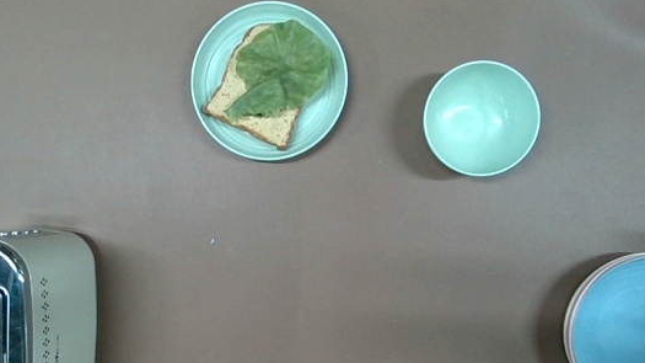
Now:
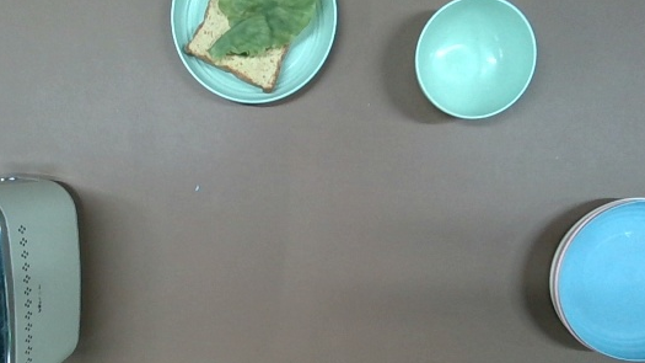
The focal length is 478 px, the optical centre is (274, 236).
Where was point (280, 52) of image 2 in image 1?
[294, 112]
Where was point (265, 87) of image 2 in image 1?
[280, 145]
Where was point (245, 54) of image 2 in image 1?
[260, 115]
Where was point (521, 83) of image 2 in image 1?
[527, 142]
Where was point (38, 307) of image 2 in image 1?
[56, 357]
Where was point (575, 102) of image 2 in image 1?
[580, 160]
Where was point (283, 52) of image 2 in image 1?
[296, 112]
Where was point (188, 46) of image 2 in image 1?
[206, 107]
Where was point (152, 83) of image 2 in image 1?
[172, 140]
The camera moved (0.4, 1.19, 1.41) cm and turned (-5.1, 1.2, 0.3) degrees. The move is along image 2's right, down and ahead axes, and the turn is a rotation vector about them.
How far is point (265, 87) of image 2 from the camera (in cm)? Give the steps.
In image 1: (280, 145)
Lens distortion: small
Without the rotation = (280, 145) rotated by (5.1, -1.2, -0.3) degrees = (269, 100)
Shift in y = 100 − 87 = 13 px
Pixels from centre = 100 − 236 = -136 px
Depth = (focal length × move down − pixels from centre × move ahead) ÷ shift = (478 × 1.19 − (-136) × 1.41) ÷ 13 = (568.82 − (-191.76)) ÷ 13 = 760.58 ÷ 13 = 58.5 cm
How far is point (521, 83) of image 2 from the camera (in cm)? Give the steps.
In image 1: (527, 142)
Lens distortion: small
Without the rotation = (527, 142) rotated by (5.1, -1.2, -0.3) degrees = (519, 97)
Shift in y = 97 − 83 = 14 px
Pixels from centre = 97 − 236 = -139 px
Depth = (focal length × move down − pixels from centre × move ahead) ÷ shift = (478 × 1.19 − (-139) × 1.41) ÷ 14 = (568.82 − (-195.99)) ÷ 14 = 764.81 ÷ 14 = 54.6 cm
